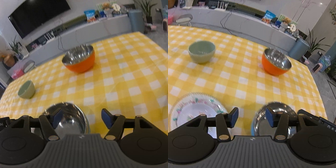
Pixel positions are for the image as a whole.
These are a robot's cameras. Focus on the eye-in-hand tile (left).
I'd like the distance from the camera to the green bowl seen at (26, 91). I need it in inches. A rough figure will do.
14
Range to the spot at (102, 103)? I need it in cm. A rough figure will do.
24
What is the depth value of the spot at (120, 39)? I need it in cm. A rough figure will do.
42
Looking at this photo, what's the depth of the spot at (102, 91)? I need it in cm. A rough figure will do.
26
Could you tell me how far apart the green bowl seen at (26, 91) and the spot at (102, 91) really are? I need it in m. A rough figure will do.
0.30
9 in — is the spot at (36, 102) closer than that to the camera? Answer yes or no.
No.
